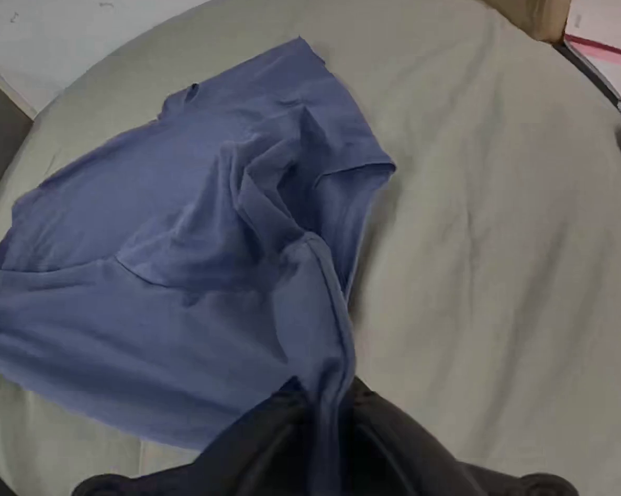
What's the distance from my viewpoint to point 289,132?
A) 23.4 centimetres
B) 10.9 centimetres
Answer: A
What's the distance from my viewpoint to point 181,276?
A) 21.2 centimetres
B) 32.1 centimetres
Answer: A
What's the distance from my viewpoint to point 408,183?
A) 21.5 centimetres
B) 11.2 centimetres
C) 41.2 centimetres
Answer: A
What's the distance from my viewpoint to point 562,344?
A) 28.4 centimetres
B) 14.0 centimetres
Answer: B
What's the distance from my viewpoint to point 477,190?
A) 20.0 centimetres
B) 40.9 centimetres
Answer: A
